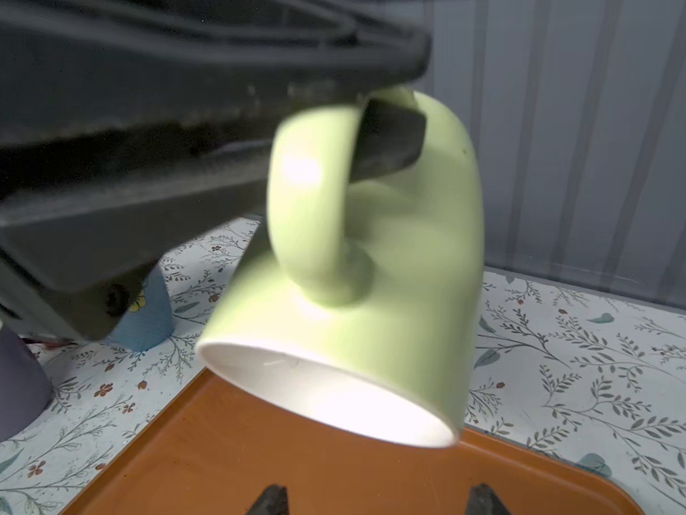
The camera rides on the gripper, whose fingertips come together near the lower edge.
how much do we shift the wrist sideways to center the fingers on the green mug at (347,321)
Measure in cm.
Something like 0.7 cm to the left.
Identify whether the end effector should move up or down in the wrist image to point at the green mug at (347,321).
Nudge it up.
